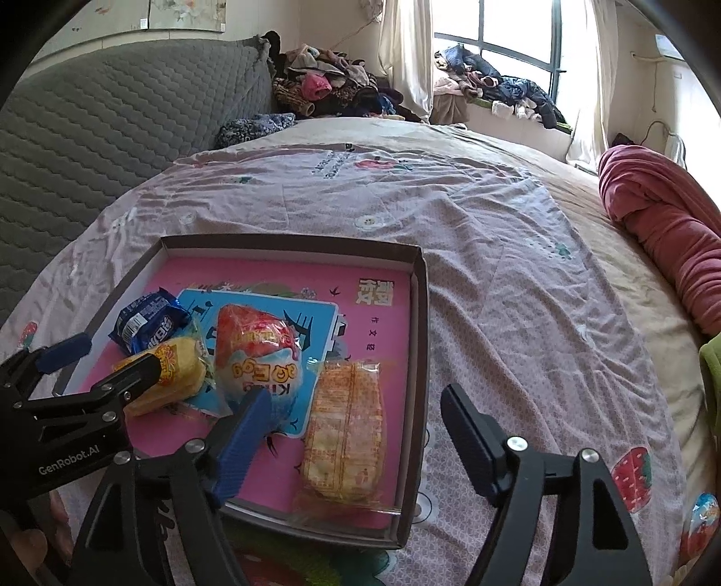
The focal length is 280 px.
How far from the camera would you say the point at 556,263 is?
0.917ft

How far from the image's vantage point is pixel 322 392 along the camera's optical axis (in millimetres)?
150

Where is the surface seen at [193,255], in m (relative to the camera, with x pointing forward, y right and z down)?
(0.278, -0.193, -0.070)

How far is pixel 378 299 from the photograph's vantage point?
0.23 m

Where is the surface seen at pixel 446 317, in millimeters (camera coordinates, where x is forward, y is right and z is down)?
(221, 73, 1)

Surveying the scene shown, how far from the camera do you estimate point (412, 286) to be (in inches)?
9.37

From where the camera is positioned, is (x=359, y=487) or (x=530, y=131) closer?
(x=359, y=487)

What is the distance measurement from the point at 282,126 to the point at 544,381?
1271mm

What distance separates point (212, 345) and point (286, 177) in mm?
351

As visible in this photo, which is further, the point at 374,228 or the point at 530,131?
the point at 530,131

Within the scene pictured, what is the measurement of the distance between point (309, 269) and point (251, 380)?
14.7cm

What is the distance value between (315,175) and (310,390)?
39.3cm

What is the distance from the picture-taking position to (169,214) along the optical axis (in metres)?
0.36

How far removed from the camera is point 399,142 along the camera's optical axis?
0.72 m

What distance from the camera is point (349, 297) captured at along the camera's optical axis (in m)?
0.24

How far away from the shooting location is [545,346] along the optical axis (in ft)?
0.65

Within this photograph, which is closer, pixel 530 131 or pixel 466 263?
pixel 466 263
